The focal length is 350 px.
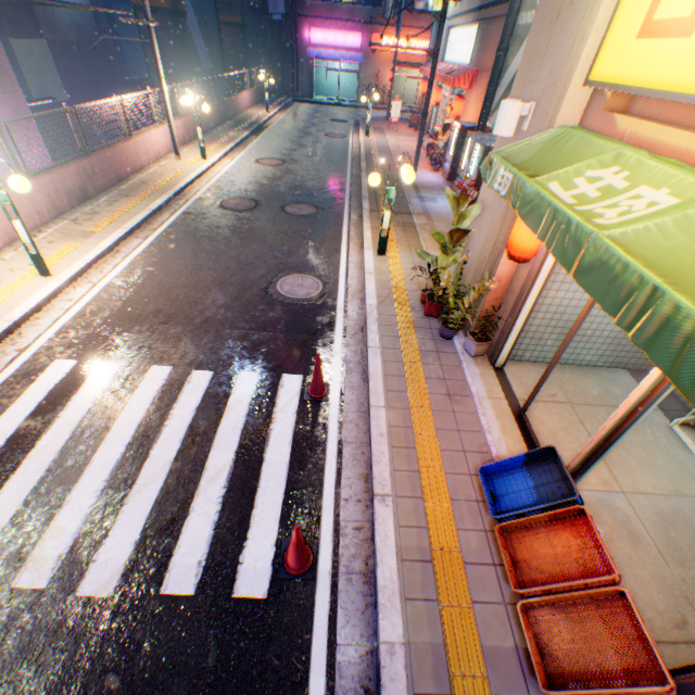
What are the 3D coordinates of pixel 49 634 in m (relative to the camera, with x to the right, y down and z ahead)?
(-2.74, 2.64, 3.19)

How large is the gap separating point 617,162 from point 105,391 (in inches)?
274

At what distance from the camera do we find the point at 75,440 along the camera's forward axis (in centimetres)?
468

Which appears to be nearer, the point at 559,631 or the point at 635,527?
the point at 559,631

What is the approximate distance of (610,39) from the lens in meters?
3.59

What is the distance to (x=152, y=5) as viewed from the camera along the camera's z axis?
16438 mm

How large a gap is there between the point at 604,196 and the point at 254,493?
15.7 feet

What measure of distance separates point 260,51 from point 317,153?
2279 inches

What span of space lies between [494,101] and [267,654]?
618 inches

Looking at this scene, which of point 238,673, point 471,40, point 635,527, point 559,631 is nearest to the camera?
point 238,673

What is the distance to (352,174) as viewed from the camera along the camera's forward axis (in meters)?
15.6

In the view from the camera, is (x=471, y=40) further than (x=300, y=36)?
No

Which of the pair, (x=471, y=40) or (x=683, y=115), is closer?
(x=683, y=115)

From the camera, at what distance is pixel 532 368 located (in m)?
6.20

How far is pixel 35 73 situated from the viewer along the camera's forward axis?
20500 mm

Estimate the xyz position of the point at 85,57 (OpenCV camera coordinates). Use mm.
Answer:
(-18266, -20232, 24203)

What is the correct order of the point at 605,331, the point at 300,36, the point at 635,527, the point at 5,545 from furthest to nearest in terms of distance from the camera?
the point at 300,36
the point at 605,331
the point at 635,527
the point at 5,545

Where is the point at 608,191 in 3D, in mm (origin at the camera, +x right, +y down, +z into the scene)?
(2250, -1343, 2994)

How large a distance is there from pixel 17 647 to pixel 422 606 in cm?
370

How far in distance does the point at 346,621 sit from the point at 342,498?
4.03 ft

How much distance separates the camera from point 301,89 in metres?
33.2

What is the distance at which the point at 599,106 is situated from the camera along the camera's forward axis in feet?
12.8

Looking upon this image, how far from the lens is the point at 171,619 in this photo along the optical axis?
334cm
